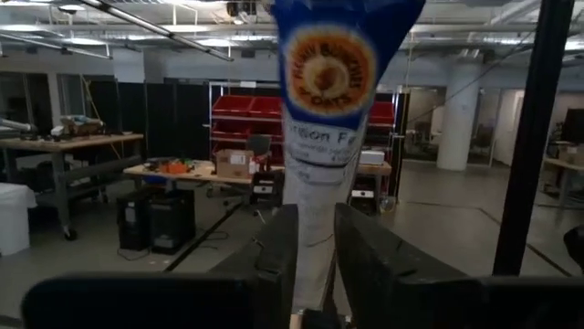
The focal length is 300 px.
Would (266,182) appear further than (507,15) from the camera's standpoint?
No

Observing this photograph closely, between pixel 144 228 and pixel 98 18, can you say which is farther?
pixel 98 18

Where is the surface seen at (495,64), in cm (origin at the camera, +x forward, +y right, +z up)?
(484.6, 333.6, 170.5)

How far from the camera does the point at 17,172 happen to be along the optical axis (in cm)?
319.8

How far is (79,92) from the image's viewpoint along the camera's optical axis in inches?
185.54

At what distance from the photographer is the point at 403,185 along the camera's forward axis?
5193 millimetres

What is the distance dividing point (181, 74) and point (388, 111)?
3515 millimetres

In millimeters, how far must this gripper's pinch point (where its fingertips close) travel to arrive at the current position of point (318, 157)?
39

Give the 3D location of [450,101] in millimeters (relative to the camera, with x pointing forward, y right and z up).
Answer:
(5174, 2757, 1152)

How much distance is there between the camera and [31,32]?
4861 mm

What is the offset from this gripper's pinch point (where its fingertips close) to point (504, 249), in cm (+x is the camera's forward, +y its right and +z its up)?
(47.1, 40.8, -14.3)

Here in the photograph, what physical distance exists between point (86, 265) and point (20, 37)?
4.585m

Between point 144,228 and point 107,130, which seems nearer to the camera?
point 144,228

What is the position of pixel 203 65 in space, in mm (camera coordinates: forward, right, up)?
(5075, -1569, 1757)

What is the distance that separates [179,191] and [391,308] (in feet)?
11.496

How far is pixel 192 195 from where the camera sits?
327.4 cm

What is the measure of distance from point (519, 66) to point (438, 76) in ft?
4.579

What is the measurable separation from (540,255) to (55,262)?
16.436 ft

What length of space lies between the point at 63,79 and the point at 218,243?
12.949 feet

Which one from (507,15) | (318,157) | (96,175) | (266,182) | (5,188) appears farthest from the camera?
(507,15)

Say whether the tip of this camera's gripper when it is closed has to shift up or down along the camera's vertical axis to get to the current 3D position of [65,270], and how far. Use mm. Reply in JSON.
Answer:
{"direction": "down", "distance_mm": 906}

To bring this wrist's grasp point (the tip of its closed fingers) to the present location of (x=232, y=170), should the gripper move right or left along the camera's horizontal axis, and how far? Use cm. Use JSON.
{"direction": "left", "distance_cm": 62.0}

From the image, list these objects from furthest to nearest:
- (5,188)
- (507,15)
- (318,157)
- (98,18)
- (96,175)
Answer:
1. (98,18)
2. (507,15)
3. (96,175)
4. (5,188)
5. (318,157)

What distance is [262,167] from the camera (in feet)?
9.760

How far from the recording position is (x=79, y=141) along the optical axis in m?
3.352

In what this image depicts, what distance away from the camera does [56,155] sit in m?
3.120

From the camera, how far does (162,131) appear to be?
15.542 feet
